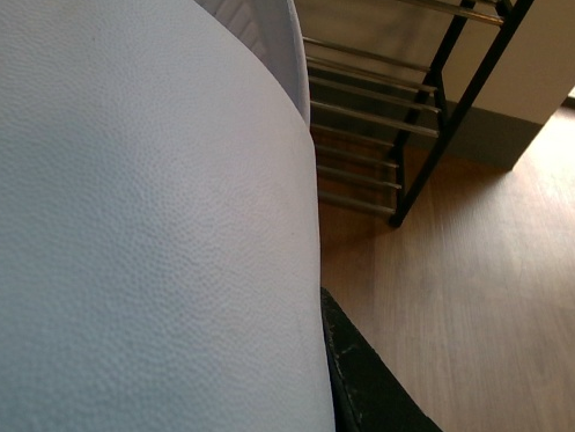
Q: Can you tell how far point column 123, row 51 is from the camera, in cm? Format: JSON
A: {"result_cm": 6.2}
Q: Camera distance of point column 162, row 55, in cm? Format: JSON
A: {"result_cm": 6.5}
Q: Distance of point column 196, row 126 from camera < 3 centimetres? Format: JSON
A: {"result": false}
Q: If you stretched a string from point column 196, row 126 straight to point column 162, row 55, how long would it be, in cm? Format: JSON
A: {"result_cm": 1.2}
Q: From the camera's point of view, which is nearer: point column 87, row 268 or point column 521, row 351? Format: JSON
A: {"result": "point column 87, row 268"}
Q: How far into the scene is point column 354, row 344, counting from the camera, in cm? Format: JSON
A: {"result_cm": 7.6}
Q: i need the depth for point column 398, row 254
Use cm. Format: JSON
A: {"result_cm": 73.5}
